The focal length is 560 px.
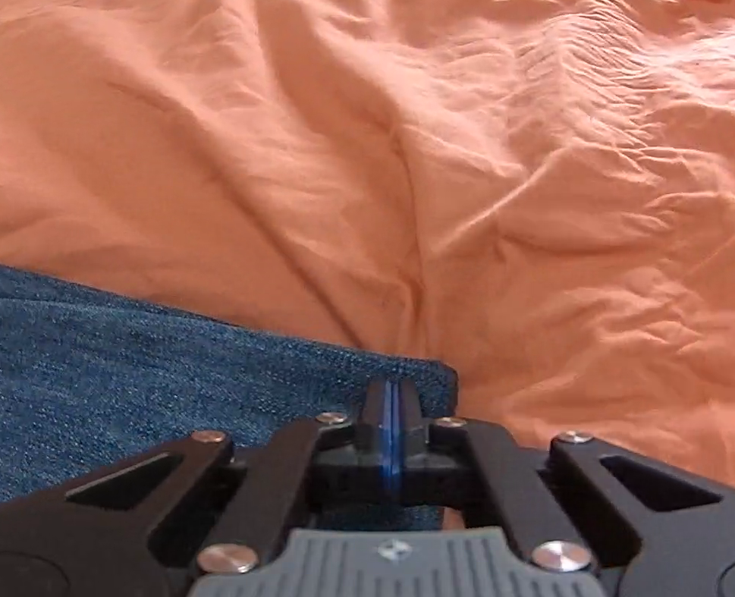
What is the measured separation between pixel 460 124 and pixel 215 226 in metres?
0.095

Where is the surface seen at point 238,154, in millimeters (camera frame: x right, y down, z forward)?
(-47, -51, 197)

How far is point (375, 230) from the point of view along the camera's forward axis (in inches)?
7.09

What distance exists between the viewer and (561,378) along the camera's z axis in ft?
0.462

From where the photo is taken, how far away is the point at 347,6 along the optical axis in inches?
11.37

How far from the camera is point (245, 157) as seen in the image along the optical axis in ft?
0.642

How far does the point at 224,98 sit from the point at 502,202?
12.5cm

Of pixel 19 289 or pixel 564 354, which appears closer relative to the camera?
pixel 564 354

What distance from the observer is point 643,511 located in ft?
0.206

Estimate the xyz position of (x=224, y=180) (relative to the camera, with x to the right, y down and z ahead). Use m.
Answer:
(-0.051, -0.041, 0.195)

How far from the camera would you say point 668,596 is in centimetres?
4.8

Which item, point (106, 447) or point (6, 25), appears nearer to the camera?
point (106, 447)

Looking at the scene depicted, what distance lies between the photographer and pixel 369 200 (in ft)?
0.613

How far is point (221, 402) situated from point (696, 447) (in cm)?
12.7

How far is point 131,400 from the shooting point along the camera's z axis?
15.0cm

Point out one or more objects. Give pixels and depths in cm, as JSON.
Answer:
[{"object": "orange bed cover", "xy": [555, 90], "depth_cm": 21.8}]

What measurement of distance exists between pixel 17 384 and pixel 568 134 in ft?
0.689

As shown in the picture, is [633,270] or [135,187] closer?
[633,270]
